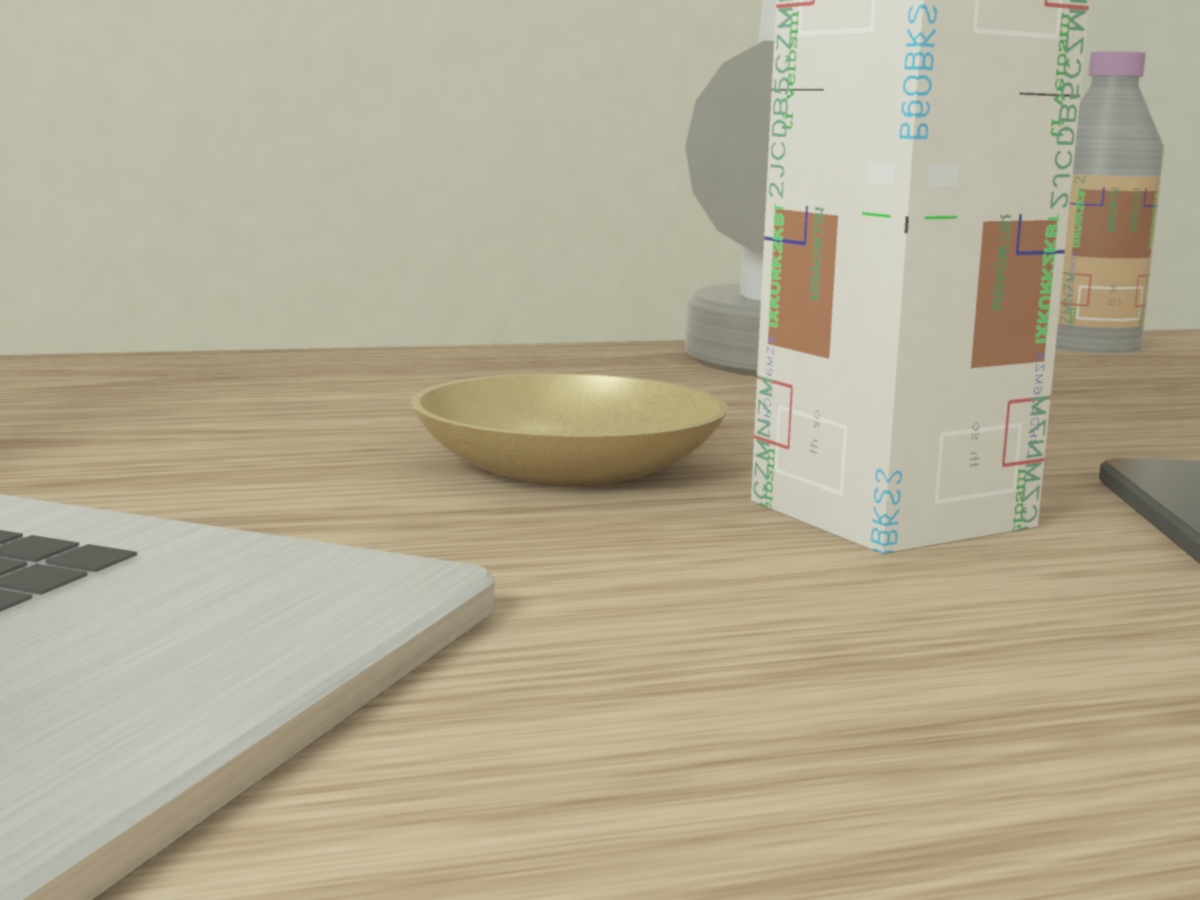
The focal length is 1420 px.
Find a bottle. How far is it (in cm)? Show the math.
Position in the image: (1110, 211)
Opposite edges: (1099, 352), (1128, 52)
Span in the image = sqrt((1128 - 1099)^2 + (352 - 52)^2) = 301 px
True span ≈ 17.0 cm
Distance = focal length * true span / span in the image = 1420 * 17.0 / 301 = 80.2 cm
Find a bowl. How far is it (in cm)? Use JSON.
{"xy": [569, 414], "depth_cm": 56.5}
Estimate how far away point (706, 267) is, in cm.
356.2
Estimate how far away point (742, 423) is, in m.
0.610
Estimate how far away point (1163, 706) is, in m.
0.322
